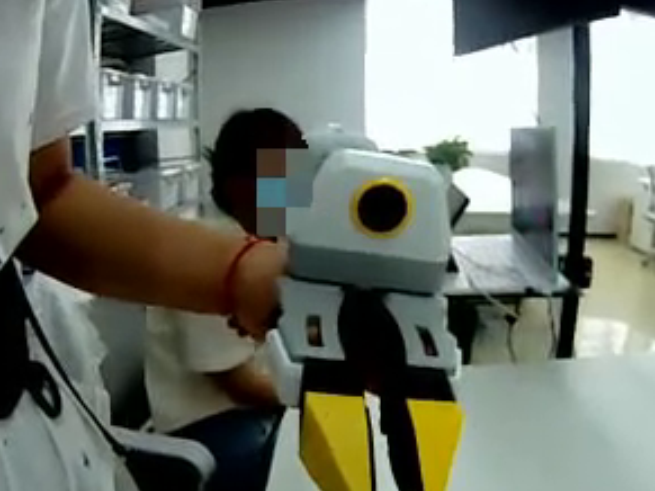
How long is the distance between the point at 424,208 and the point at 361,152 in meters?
0.039

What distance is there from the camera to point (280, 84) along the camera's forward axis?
429.0 cm

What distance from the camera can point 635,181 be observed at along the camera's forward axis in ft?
13.370

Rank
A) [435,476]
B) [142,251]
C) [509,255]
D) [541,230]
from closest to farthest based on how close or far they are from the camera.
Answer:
[435,476]
[142,251]
[541,230]
[509,255]

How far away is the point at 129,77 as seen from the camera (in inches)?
81.29

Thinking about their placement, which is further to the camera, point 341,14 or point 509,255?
point 341,14

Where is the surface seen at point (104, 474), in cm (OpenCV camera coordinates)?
(-15.8, 15.0, 27.6)

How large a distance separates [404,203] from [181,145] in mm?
3190

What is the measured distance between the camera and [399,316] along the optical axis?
0.712ft

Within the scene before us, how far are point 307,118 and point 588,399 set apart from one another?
4048 mm

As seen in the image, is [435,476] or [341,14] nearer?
[435,476]

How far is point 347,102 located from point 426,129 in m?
0.759

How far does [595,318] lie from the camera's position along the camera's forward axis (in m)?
2.582

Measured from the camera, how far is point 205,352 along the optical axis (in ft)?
2.844

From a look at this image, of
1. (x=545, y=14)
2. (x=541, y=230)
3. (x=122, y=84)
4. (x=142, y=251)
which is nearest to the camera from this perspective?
(x=142, y=251)

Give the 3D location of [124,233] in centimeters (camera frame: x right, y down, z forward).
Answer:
(-15.3, -1.2, 33.9)

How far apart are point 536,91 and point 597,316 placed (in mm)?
2407

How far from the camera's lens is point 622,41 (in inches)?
150.69

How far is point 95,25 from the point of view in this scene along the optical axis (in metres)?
1.683

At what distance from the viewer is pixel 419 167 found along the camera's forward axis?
0.212 m

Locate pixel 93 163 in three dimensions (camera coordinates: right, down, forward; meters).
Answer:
(-0.977, -0.359, 1.805)

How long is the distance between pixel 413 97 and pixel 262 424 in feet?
12.486

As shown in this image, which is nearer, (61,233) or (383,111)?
(61,233)
